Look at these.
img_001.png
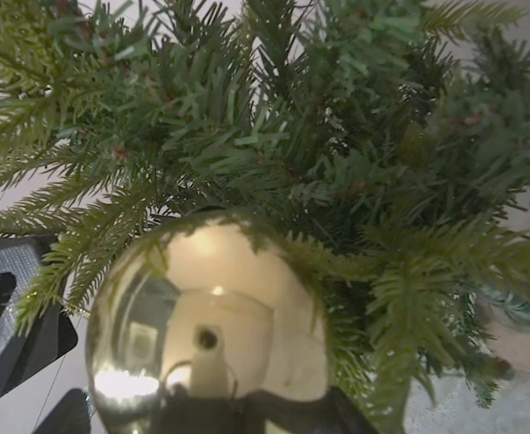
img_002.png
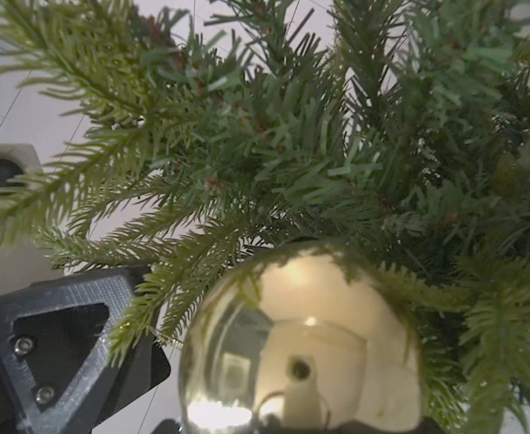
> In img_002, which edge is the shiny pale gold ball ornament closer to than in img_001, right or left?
Right.
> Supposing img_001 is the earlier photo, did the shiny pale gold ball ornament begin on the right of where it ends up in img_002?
No.
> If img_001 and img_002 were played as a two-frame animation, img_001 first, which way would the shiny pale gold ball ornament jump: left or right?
Right.
